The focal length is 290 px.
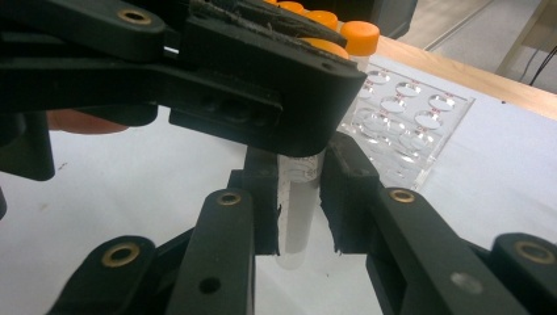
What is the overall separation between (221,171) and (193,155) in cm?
3.2

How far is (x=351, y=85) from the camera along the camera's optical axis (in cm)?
6.6

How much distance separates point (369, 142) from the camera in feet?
0.564

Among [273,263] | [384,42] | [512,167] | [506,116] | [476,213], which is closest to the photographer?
[273,263]

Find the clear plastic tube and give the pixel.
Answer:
(296,202)

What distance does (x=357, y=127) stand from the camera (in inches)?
7.00

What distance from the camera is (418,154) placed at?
0.161 meters

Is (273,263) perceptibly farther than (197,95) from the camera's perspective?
Yes

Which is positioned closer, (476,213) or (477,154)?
(476,213)

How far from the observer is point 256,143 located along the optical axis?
2.85 inches

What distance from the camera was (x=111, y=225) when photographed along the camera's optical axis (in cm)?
20.6

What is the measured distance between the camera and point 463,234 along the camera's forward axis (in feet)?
0.669

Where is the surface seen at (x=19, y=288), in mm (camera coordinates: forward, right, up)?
(176, -160, -81)

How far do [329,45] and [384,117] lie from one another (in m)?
0.113

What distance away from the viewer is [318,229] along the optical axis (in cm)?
20.6

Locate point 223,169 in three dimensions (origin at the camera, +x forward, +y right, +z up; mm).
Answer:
(243, -46, -11)

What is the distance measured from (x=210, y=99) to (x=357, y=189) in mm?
42
